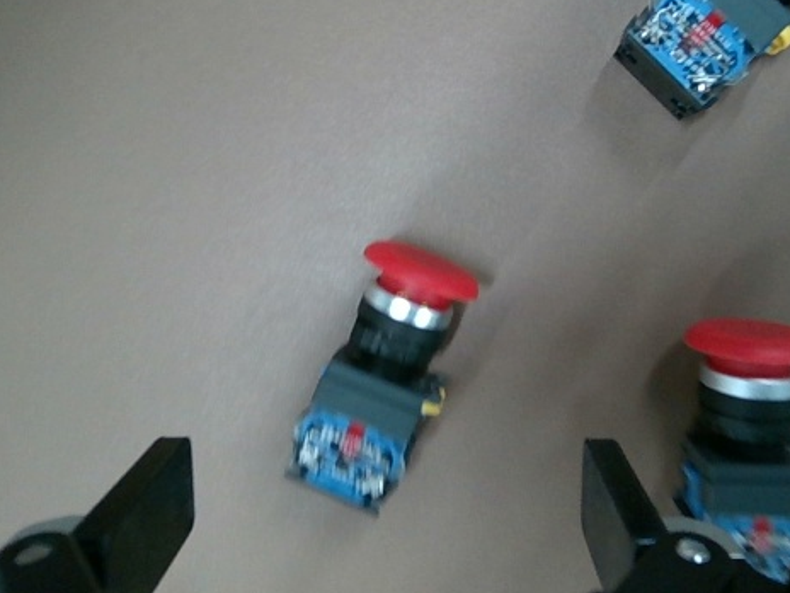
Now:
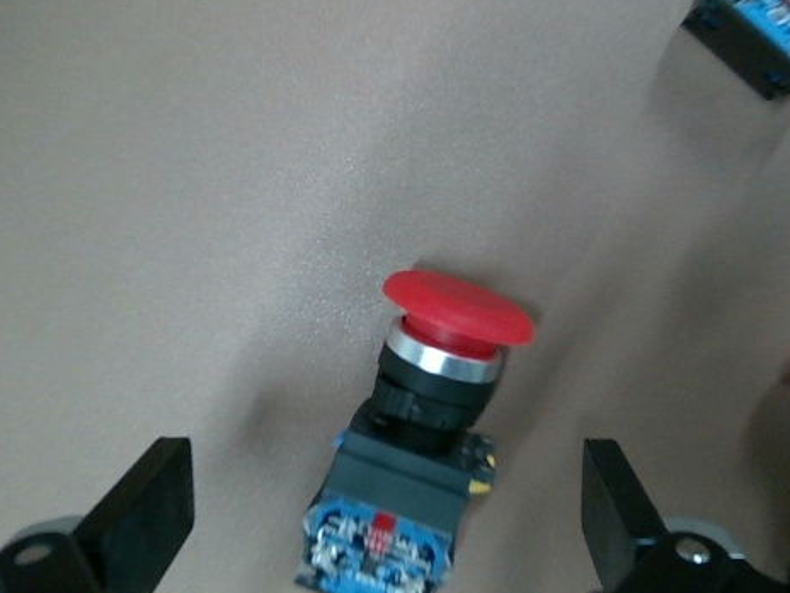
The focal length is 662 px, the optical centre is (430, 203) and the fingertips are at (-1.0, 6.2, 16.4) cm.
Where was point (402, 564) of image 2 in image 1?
[368, 464]
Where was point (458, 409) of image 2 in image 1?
[417, 349]
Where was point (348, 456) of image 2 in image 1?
[330, 381]
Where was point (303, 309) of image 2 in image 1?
[301, 268]
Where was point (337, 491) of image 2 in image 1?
[321, 406]
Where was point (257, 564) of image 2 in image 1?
[256, 466]
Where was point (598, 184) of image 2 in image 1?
[540, 180]
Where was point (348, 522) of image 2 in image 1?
[327, 430]
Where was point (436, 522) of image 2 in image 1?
[396, 433]
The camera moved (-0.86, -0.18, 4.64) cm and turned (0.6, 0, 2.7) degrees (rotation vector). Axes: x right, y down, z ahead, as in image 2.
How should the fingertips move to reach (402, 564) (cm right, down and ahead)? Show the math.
Same point in image 1: (368, 464)
Lens distortion: small
With the camera's turn undone = (368, 464) rotated by (-0.6, 0, -2.7) degrees = (380, 475)
Disparity in y = 475 - 564 = -89 px
Pixels from centre = 475 - 203 = 272 px
Depth = (focal length * move down - pixels from centre * move ahead) / disparity = (662 * (-0.18) - 272 * 4.64) / (-89) = (-119.16 - 1262.08) / (-89) = -1381.24 / (-89) = 15.5 cm
Right of the camera = (x - centre x) * depth / focal length = (402 - 430) * 15.5 / 662 = -0.7 cm
Down from the camera = (y - centre y) * depth / focal length = (564 - 203) * 15.5 / 662 = 8.5 cm
From the fingertips = (right, down, depth) - fingertips = (-0.7, 8.5, 15.5) - (-1.0, 6.2, 16.4) = (0.3, 2.3, -0.9) cm
If I closed now, would that point be between the fingertips? no
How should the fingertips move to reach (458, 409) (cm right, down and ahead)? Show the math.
Same point in image 1: (417, 349)
Lens distortion: small
With the camera's turn undone = (417, 349) rotated by (-0.6, 0, -2.7) degrees = (424, 357)
Disparity in y = 357 - 409 = -52 px
Pixels from centre = 357 - 203 = 154 px
Depth = (focal length * move down - pixels from centre * move ahead) / disparity = (662 * (-0.18) - 154 * 4.64) / (-52) = (-119.16 - 714.56) / (-52) = -833.72 / (-52) = 16.0 cm
Right of the camera = (x - centre x) * depth / focal length = (458 - 430) * 16.0 / 662 = 0.7 cm
Down from the camera = (y - centre y) * depth / focal length = (409 - 203) * 16.0 / 662 = 5.0 cm
From the fingertips = (right, down, depth) - fingertips = (0.7, 5.0, 16.0) - (-1.0, 6.2, 16.4) = (1.7, -1.2, -0.4) cm
If I closed now, would that point be between the fingertips? maybe
